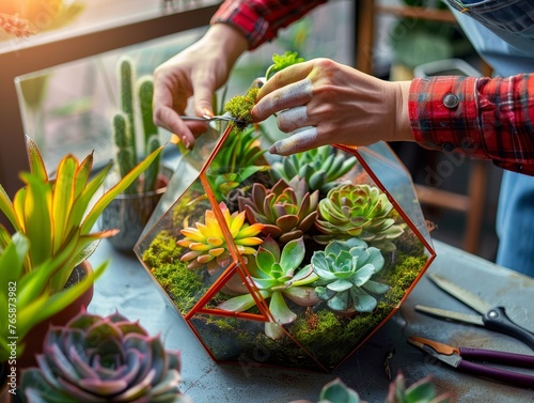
Need to know how long the geometric glass terrarium is before moving on.
around 11.0 in

need width of the succulent rosette at 278,283
around 3.5 in

What is the distance between the camera and the succulent rosette at 278,283?
around 33.9 in

Tell me the distance from the camera to the geometric glass terrarium.
around 34.8 in

